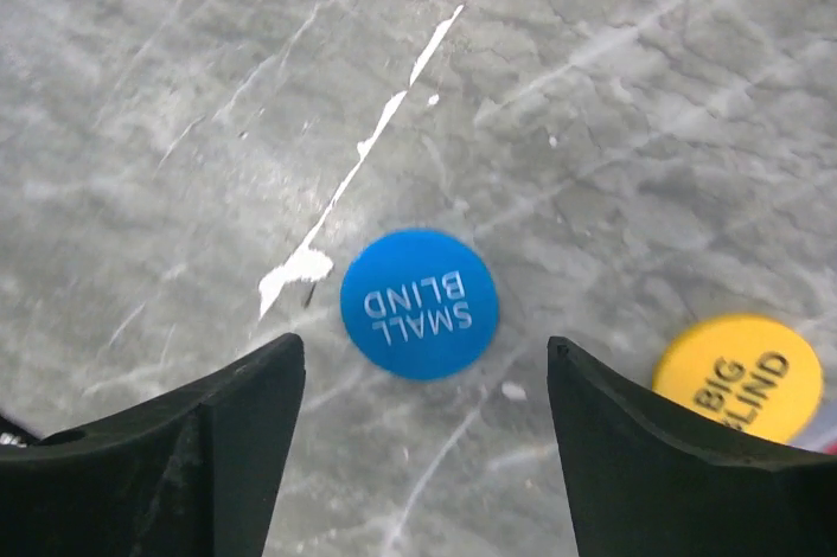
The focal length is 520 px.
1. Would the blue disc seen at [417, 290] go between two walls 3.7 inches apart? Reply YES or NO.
YES.
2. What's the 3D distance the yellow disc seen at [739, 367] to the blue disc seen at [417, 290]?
Estimated: 4.0 inches.
